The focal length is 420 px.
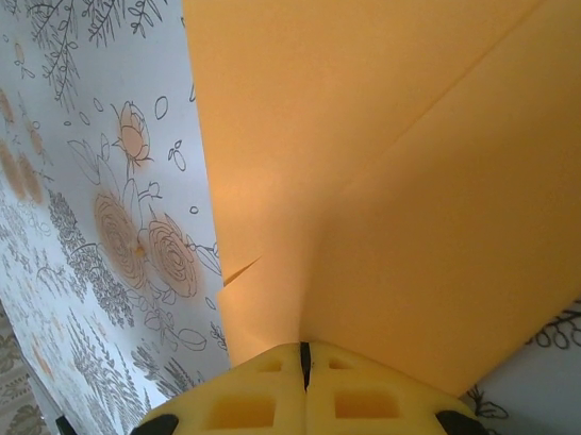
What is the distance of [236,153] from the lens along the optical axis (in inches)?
3.44

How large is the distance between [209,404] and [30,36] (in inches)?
6.11

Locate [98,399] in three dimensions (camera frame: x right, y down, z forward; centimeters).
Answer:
(-14.1, 13.4, 31.1)

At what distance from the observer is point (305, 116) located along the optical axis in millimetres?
71

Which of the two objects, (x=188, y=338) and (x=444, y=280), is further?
(x=188, y=338)

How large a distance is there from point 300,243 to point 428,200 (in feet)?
0.098

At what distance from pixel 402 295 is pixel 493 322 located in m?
0.015

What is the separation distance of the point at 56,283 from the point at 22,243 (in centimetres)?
6.6

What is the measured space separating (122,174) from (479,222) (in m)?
0.115

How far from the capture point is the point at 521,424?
0.063 meters

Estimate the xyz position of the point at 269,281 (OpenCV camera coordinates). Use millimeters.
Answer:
(-5, 14, 95)

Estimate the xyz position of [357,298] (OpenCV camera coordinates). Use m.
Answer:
(0.012, 0.015, 0.078)

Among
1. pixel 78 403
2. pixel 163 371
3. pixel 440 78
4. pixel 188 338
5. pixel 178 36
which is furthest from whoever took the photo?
pixel 78 403

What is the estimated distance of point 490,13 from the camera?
4.7cm

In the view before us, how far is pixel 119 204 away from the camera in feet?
0.484

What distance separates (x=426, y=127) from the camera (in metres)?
0.057

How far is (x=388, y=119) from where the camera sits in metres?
0.061

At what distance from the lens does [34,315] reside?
1.315ft

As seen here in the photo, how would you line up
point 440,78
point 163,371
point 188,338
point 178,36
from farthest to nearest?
point 163,371 > point 188,338 > point 178,36 > point 440,78

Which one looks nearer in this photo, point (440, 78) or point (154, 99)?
point (440, 78)

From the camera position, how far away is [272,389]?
0.071 meters

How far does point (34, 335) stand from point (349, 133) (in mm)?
499

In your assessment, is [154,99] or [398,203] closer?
[398,203]
